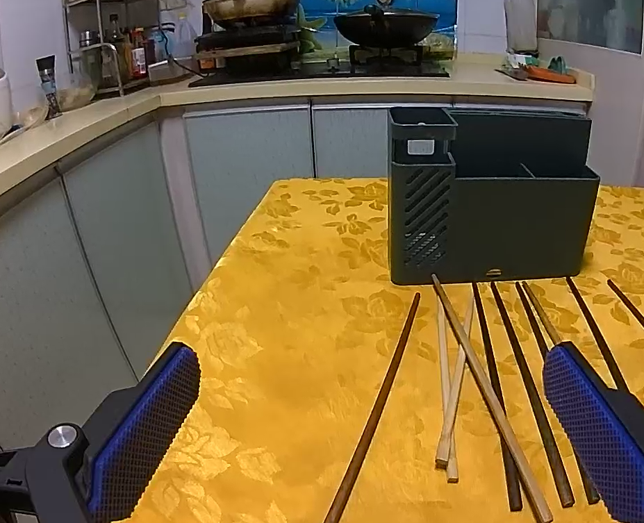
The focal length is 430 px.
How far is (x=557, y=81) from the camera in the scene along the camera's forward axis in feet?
3.203

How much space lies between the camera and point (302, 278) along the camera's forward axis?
1.477 ft

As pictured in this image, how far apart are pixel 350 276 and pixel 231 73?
103.4cm

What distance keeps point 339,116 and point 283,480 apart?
95.5 centimetres

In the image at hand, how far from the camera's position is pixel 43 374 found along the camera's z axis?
678 millimetres

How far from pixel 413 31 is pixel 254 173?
619 millimetres

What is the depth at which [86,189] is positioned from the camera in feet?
2.706

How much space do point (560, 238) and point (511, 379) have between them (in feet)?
0.554

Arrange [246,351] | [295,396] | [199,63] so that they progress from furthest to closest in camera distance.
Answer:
1. [199,63]
2. [246,351]
3. [295,396]

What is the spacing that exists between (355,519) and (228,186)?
3.545 ft

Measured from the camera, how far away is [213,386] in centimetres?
32.5

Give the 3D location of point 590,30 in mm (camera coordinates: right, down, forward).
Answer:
(725, -627, 877)

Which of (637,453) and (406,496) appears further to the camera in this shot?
(406,496)

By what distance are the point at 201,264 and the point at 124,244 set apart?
38.5 cm

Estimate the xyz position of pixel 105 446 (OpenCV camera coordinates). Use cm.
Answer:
(-4.4, 3.7, 7.2)

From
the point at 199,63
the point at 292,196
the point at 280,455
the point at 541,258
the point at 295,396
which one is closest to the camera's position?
the point at 280,455

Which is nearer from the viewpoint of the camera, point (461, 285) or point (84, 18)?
point (461, 285)

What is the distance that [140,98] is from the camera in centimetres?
105.8

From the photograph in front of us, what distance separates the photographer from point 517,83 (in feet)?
3.109

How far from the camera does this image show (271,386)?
32.3 cm

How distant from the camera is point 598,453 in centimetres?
7.3

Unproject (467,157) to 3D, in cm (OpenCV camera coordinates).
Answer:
(14.0, -10.1, 39.1)

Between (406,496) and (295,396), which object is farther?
(295,396)
